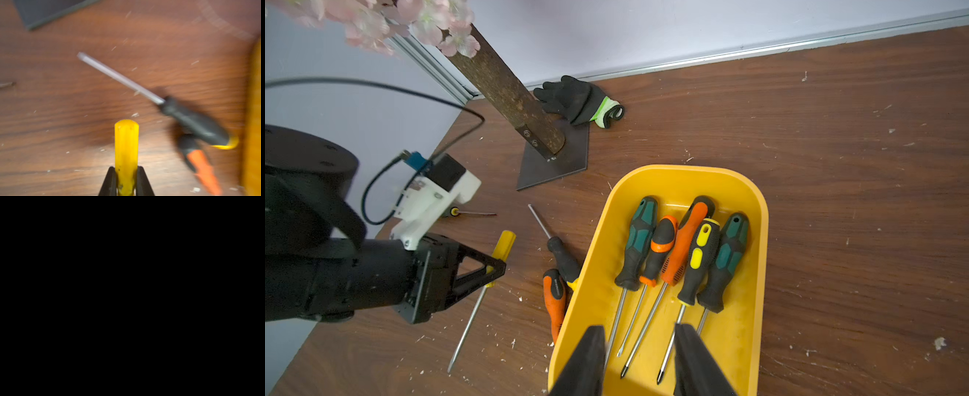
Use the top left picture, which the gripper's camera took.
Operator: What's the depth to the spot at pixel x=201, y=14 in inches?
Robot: 5.4 in
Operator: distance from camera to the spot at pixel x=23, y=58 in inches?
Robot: 4.3 in
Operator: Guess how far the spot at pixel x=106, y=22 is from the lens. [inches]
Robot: 4.7 in
